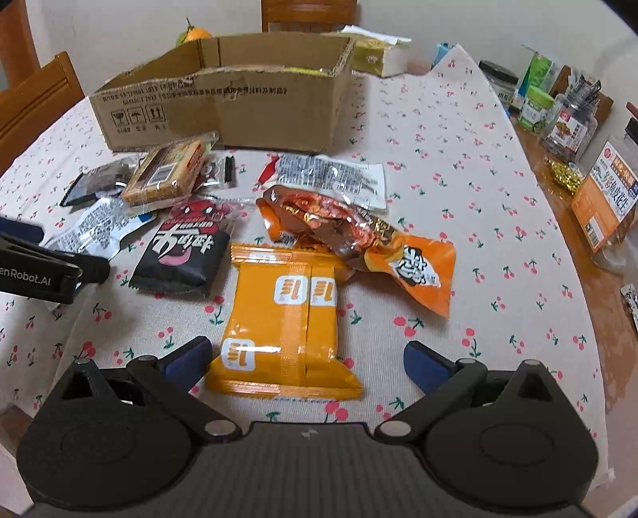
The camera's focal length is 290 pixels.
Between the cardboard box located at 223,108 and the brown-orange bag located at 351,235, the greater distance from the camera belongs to the cardboard box.
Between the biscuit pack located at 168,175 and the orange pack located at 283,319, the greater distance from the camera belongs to the biscuit pack.
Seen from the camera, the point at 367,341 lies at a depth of 15.5 centimetres.
